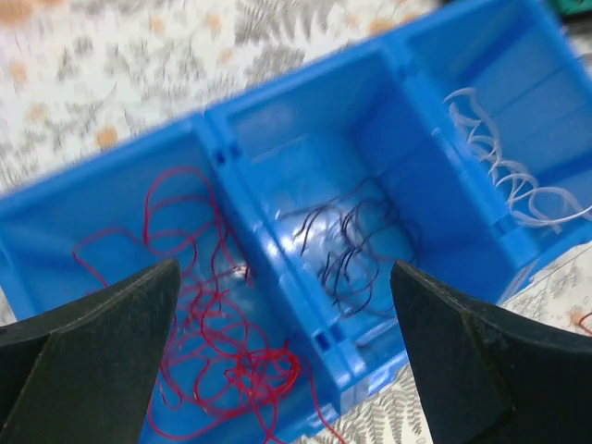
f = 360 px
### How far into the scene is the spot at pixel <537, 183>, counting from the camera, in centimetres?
37.6

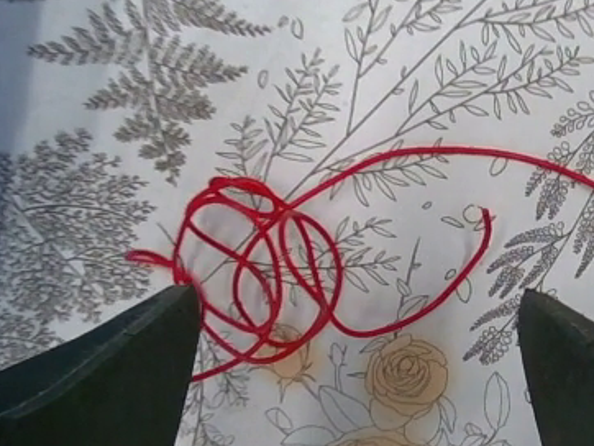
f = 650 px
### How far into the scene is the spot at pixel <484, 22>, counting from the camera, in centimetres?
17.1

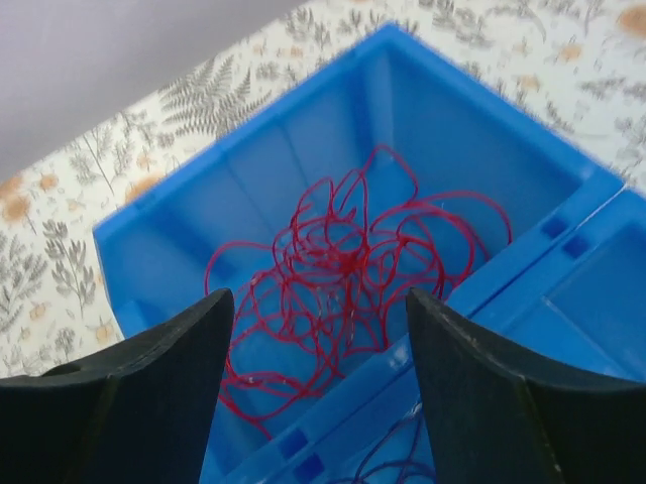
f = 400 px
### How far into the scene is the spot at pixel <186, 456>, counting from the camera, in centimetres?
10.2

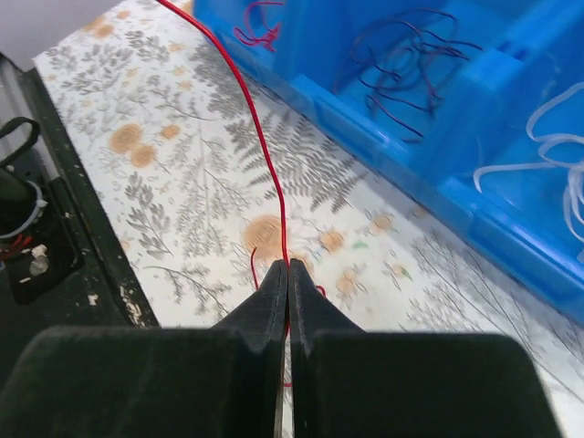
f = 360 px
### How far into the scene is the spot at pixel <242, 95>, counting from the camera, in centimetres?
38.8

